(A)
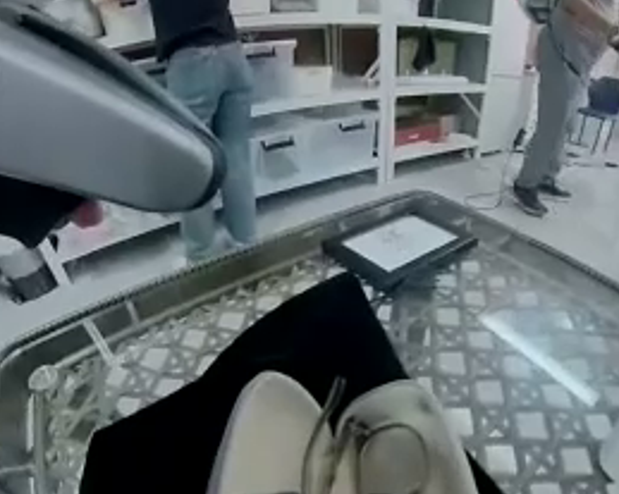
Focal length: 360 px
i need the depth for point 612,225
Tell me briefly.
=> 188.2 centimeters, roughly.
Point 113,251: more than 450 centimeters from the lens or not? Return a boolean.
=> False
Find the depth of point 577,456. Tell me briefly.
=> 18.7 centimeters, roughly.
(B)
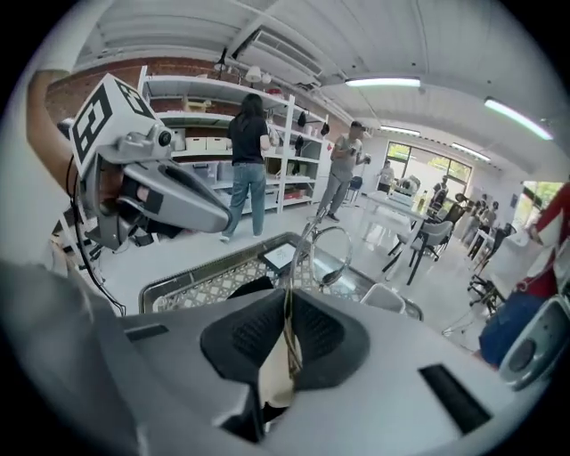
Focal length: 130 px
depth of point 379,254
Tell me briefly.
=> Maybe 168.8 centimeters.
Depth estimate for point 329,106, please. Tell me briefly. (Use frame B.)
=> Estimated at 263.6 centimeters.
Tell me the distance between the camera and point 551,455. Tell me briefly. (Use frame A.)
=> Roughly 19.4 centimeters from the viewpoint.
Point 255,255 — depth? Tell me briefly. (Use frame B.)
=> Looks like 47.2 centimeters.
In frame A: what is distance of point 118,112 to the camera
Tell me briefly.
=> Approximately 8.5 centimeters.
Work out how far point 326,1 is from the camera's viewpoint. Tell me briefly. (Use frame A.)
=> Somewhere near 171.1 centimeters.
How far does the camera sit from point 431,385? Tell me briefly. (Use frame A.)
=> Approximately 26.1 centimeters.
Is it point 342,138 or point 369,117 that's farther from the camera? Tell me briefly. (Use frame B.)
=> Farther: point 369,117
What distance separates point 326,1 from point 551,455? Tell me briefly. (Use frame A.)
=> Around 206.2 centimeters, point to point.
